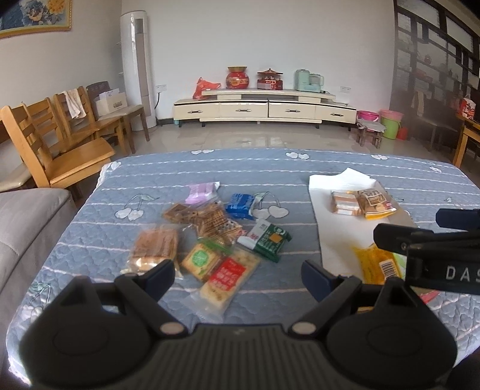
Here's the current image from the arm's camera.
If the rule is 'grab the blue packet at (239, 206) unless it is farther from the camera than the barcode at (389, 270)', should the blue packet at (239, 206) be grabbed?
no
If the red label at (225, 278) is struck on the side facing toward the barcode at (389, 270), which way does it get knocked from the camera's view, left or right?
left
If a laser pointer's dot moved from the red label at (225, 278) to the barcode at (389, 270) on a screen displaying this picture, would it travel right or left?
right
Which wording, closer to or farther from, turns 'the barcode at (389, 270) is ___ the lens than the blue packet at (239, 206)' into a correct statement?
closer to
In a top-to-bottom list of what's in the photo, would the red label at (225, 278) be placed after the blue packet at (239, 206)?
yes
